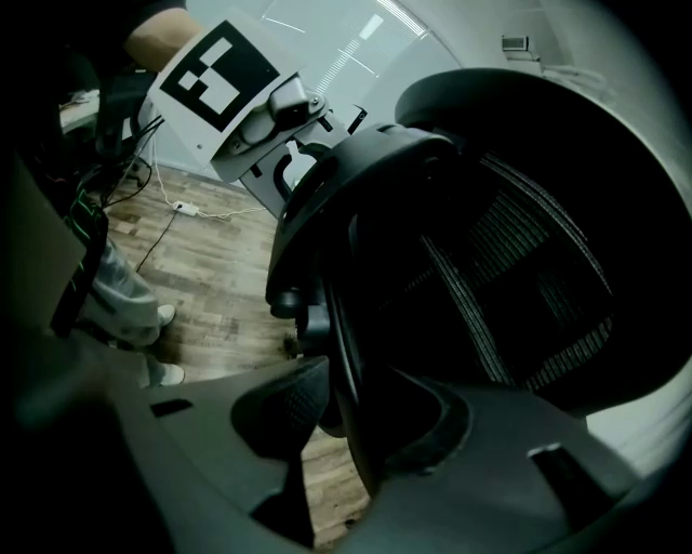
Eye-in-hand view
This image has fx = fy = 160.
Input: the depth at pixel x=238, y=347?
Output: 75.1 centimeters
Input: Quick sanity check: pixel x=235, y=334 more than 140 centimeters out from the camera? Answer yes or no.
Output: no
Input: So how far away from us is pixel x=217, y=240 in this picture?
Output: 100.8 centimeters
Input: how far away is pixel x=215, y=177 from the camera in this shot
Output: 127.9 centimeters
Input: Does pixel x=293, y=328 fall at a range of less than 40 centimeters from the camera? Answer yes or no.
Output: no
